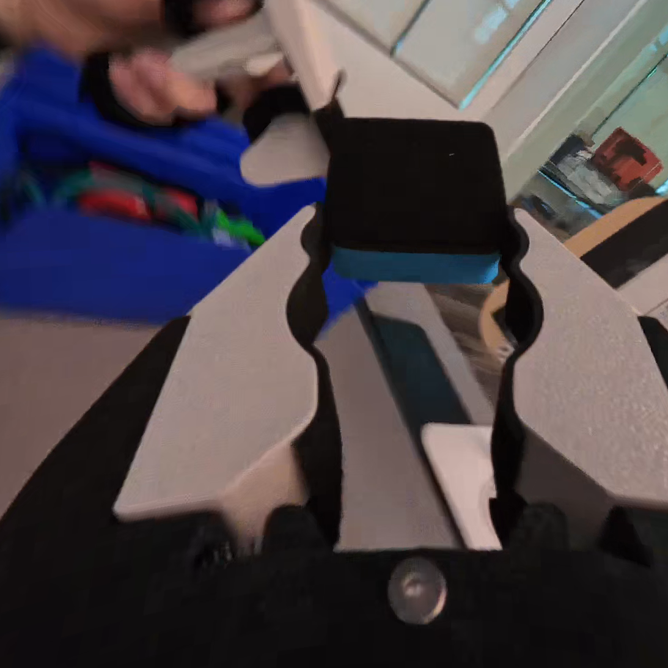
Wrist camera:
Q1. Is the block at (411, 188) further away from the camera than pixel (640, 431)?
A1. yes

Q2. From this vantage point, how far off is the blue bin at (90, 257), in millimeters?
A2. 354 mm

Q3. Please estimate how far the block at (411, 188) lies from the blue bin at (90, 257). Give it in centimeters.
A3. 28.5 cm

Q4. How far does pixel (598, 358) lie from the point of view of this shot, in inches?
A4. 3.1 in

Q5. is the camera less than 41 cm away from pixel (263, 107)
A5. yes

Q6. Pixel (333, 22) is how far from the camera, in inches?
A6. 101.8 in

